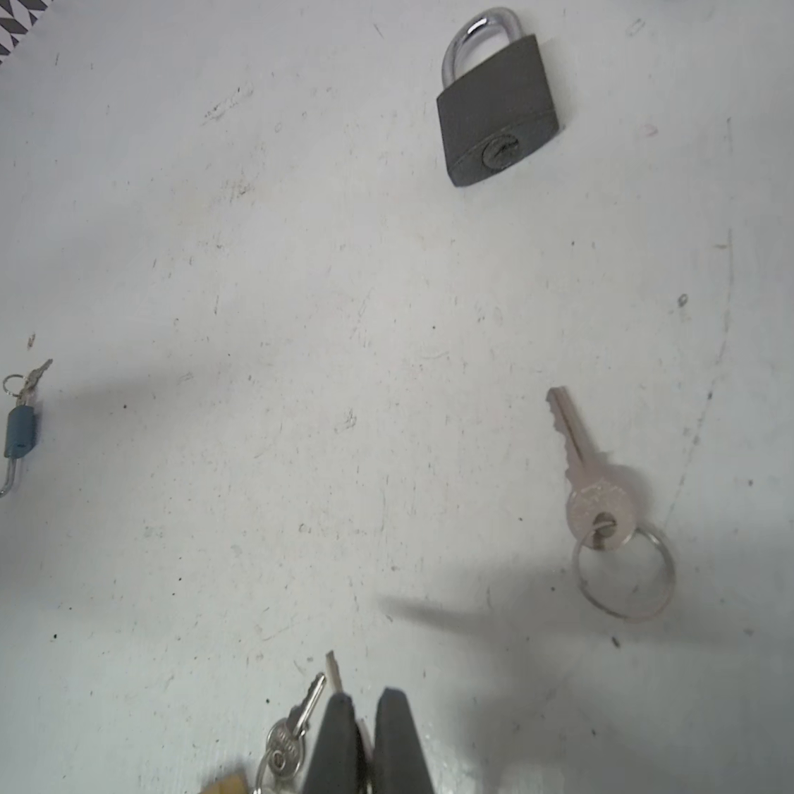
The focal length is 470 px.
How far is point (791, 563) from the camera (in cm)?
8.9
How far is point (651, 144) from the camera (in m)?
0.118
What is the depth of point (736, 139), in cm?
10.8
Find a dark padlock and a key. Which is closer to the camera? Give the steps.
Dark padlock: at (494, 107), depth ~ 13.4 cm
Key: at (602, 509), depth ~ 10.7 cm
Depths: 10.7 < 13.4
Closer to the camera: key
